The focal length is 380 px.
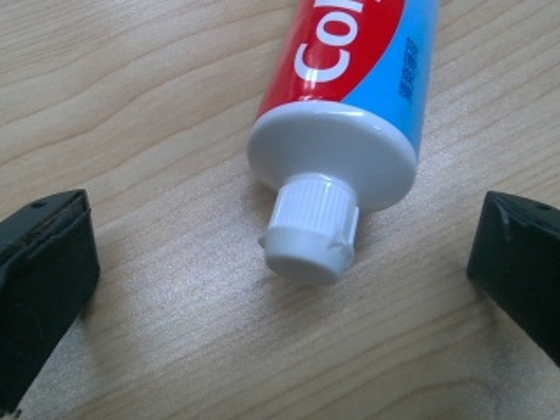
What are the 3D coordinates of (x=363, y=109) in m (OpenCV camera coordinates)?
(0.016, -0.019, 0.073)

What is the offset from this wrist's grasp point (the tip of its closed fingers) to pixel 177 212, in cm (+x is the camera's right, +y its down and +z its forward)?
(-2.7, 0.5, -0.6)

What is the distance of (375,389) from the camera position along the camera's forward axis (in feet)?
0.293

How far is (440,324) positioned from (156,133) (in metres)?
0.093

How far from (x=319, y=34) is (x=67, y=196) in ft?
0.210

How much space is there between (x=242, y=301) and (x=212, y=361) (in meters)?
0.015

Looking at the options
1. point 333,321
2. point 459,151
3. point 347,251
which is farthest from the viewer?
point 459,151

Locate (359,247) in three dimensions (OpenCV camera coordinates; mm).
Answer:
(21, 10, 102)

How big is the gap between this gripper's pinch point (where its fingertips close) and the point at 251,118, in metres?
0.026

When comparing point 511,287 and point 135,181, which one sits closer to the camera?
point 511,287

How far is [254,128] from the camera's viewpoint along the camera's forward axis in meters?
0.082

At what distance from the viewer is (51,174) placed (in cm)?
10.4

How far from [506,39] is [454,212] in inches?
2.84

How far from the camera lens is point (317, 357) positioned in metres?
0.091

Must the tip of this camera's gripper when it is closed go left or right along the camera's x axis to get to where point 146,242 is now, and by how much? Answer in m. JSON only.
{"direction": "left", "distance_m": 0.034}

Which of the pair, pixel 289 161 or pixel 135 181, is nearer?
pixel 289 161

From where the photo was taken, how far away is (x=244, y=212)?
0.340ft

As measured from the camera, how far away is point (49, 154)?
0.106 meters

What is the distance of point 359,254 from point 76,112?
93mm

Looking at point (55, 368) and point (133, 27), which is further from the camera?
point (133, 27)

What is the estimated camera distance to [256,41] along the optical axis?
0.418ft

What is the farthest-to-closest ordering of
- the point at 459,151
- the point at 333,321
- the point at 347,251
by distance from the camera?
the point at 459,151, the point at 333,321, the point at 347,251

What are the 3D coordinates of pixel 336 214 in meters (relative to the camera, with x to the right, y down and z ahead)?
(0.011, 0.001, 0.074)

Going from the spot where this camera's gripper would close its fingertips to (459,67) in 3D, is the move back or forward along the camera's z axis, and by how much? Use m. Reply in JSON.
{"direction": "forward", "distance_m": 0.021}

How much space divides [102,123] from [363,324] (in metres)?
0.093

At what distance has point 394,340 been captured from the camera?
0.308ft

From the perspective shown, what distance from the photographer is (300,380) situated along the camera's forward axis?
8.9 centimetres
